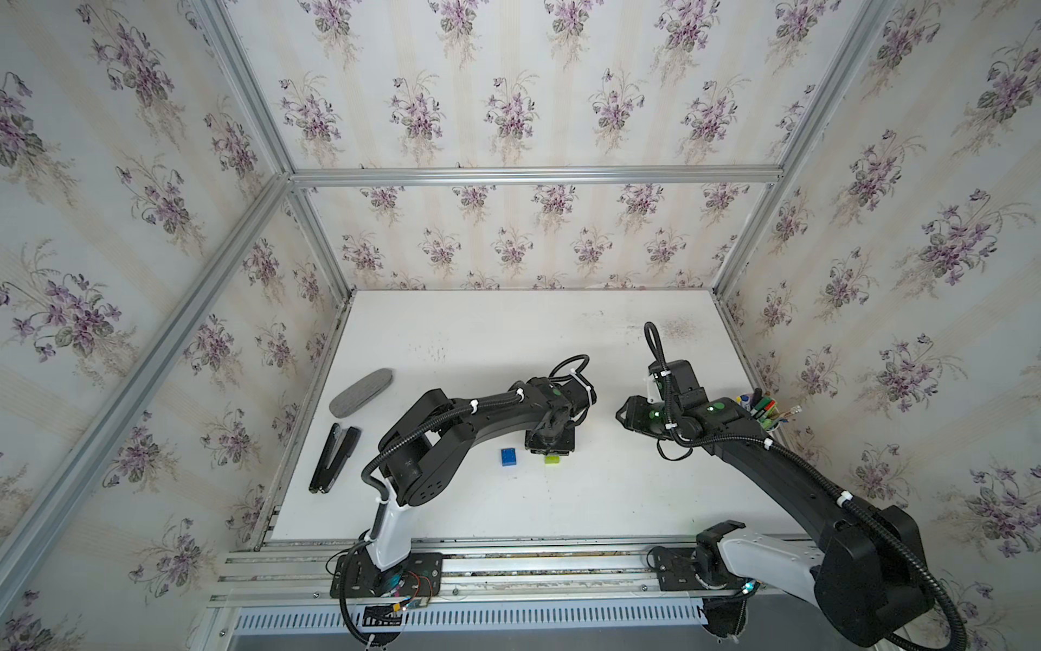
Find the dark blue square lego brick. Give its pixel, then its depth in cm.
(508, 454), 87.7 cm
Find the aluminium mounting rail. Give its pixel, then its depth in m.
(270, 574), 0.751 m
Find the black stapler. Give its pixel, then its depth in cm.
(342, 440), 88.7 cm
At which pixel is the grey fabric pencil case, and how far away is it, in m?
(357, 391), 0.952 m
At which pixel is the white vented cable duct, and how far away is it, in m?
(421, 618), 0.698 m
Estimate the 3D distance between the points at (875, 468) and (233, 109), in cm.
143.2
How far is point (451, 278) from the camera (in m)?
1.224
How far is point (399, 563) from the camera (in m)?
0.630
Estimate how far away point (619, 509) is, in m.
0.824
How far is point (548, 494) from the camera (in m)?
0.841
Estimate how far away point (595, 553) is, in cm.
77.9
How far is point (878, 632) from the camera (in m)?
0.399
